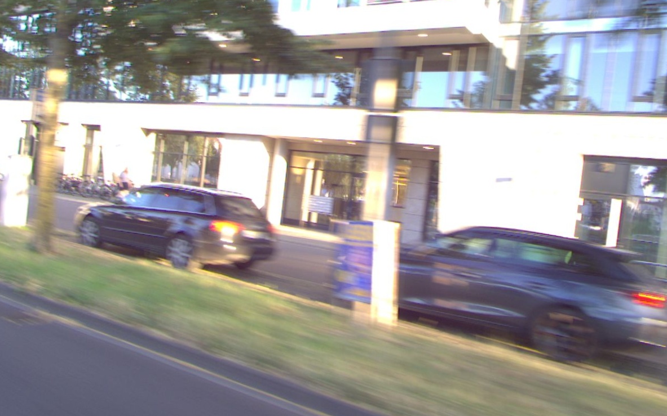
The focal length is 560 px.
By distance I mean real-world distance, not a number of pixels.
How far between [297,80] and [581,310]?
15.8 ft

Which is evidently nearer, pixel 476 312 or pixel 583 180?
pixel 476 312

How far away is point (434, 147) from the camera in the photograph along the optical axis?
1995cm

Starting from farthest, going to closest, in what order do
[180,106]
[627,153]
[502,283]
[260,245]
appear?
[180,106] → [627,153] → [260,245] → [502,283]

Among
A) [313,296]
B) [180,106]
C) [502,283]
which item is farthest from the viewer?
[180,106]

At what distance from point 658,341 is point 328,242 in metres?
13.2

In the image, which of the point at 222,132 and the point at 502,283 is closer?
the point at 502,283

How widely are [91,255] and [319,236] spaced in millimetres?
11638

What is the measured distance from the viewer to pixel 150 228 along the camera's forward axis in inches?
392

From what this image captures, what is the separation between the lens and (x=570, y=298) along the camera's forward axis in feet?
20.9

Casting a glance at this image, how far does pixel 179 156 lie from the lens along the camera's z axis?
30.5 m

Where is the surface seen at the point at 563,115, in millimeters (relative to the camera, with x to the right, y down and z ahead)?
(7211, -2809, 17270)

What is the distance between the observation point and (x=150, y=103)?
27871mm

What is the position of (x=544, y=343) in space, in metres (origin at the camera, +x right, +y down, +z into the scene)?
(2.54, 1.56, 6.59)

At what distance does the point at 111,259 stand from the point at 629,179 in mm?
14213

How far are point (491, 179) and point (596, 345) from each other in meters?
12.2

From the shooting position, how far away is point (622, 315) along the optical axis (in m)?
6.15

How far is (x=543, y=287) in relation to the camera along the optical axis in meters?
6.47

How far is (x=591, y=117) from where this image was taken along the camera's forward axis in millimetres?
16607

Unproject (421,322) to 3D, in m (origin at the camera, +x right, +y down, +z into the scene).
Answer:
(1.25, 1.57, 7.83)

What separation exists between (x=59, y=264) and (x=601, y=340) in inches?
276

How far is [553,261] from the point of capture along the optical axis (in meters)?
6.71

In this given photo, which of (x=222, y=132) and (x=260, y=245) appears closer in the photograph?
(x=260, y=245)
